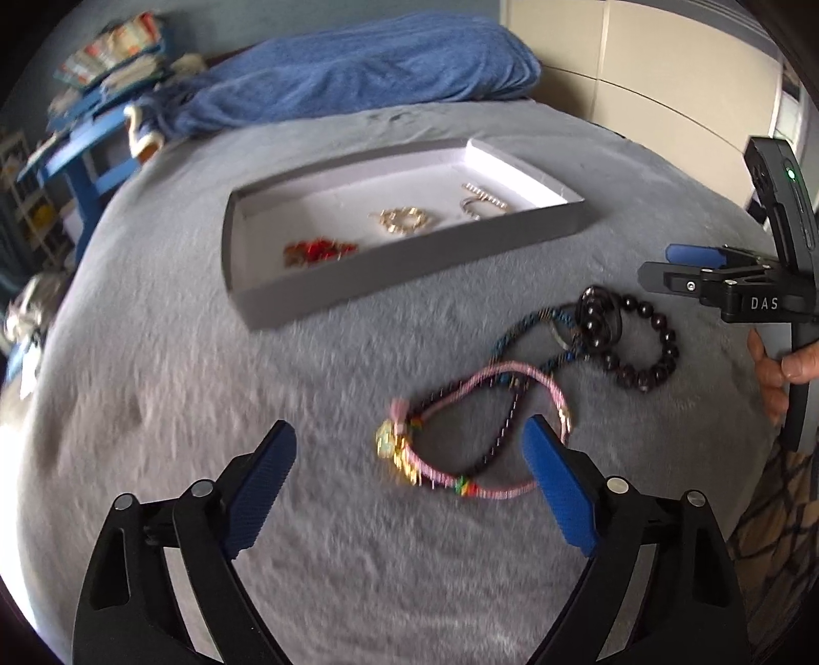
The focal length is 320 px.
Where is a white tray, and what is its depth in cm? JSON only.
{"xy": [331, 199], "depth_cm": 29.8}
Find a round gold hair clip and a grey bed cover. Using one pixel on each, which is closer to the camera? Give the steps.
Round gold hair clip: at (399, 220), depth: about 25.8 cm
Grey bed cover: at (362, 567), depth: about 10.4 cm
Depths: 10.4 < 25.8
Closer: grey bed cover
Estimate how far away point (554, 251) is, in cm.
24.0
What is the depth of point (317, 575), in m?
0.10
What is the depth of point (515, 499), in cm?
12.1
